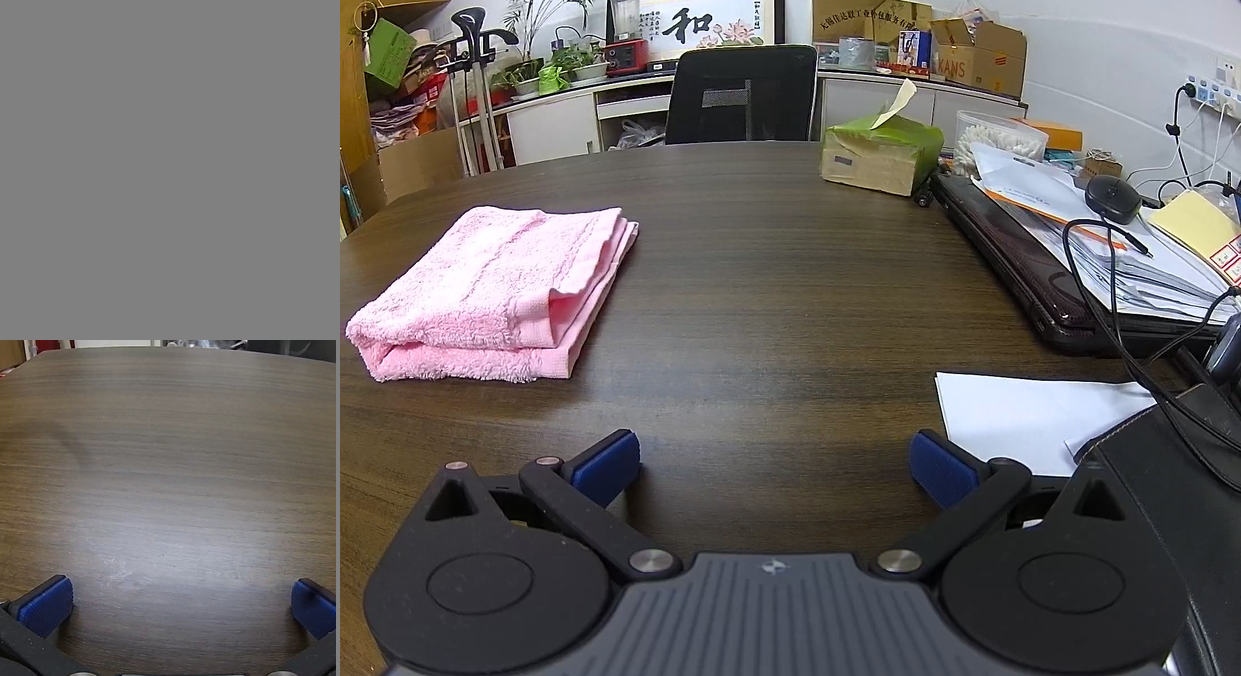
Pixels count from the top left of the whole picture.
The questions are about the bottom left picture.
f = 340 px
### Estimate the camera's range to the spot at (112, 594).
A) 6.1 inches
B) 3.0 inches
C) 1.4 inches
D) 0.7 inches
A)

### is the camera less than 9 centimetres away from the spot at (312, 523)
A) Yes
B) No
B)

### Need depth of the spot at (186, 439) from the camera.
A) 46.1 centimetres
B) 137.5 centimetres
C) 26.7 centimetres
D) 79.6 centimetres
C)

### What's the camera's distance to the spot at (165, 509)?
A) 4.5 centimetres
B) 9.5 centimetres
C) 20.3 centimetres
C)

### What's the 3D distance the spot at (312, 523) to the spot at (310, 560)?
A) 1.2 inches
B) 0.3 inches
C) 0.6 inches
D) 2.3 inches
A)

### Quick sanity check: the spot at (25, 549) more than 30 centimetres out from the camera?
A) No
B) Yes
A)

